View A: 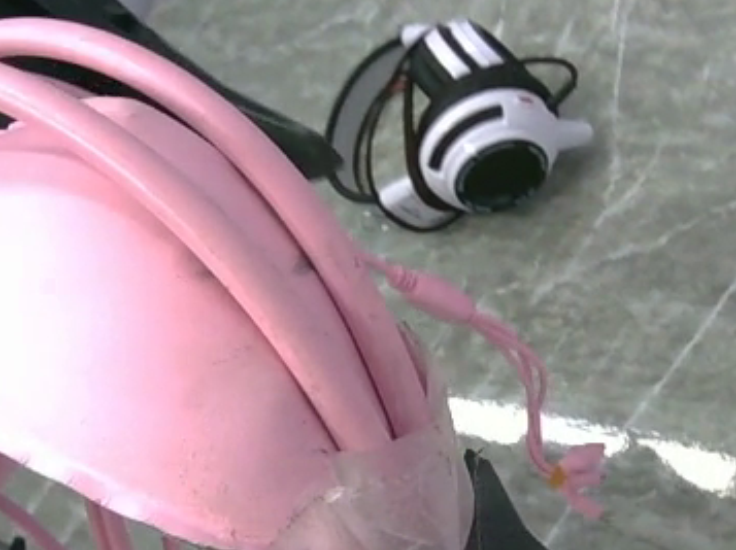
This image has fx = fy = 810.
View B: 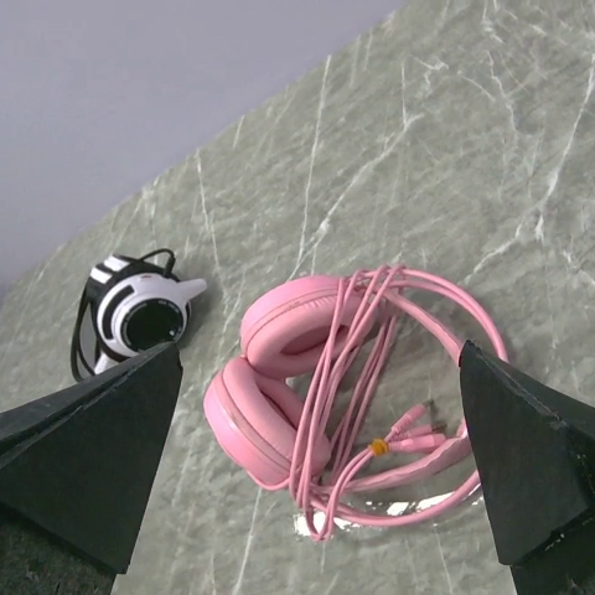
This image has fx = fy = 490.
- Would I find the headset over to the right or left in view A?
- right
